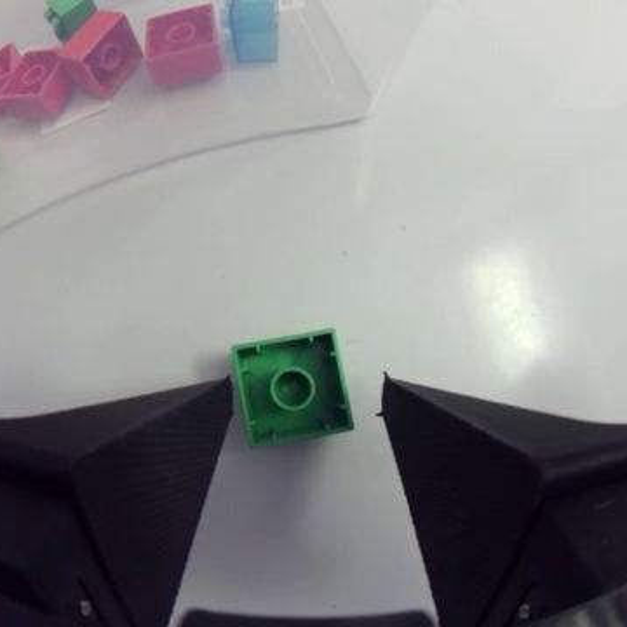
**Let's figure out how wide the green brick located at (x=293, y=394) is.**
Looks like 3.1cm.

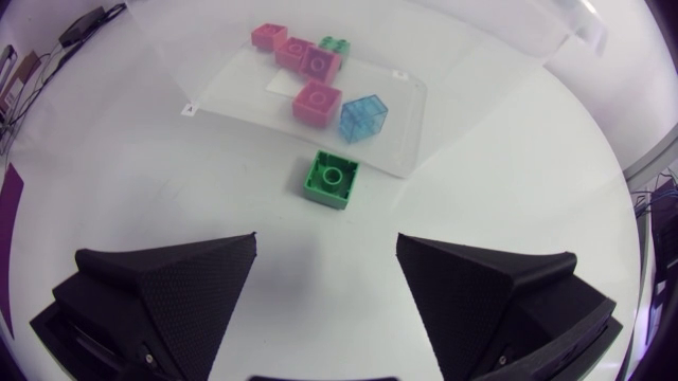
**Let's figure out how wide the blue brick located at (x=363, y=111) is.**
Looks like 4.0cm.

